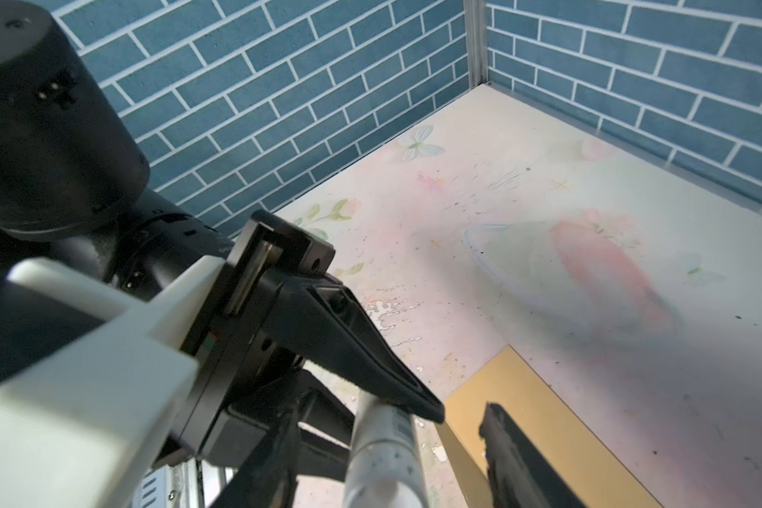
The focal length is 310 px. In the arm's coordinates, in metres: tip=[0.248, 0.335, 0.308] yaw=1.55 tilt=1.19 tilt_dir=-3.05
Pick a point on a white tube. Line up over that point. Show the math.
White tube: at (382, 453)
Spot straight below the gripper: (388, 427)
Error right in the picture ~ -0.001 m
Error up in the picture ~ -0.007 m
Picture right, in the arm's axes = (cos(yaw), sin(yaw)) = (cos(1.55), sin(1.55)) = (0.021, 1.000)
Picture up, in the arm's axes = (-sin(yaw), cos(yaw)) = (-1.000, 0.021)
Move = error right * picture right + error up * picture up = -0.001 * (0.021, 1.000) + (-0.007) * (-1.000, 0.021) = (0.007, -0.001) m
New position = tip + move = (0.248, 0.335) + (0.007, -0.001) = (0.255, 0.334) m
Length of the move = sqrt(0.007**2 + (-0.001)**2) = 0.007 m
Lined up before the move (within 0.02 m)? 0.007 < 0.02, so yes
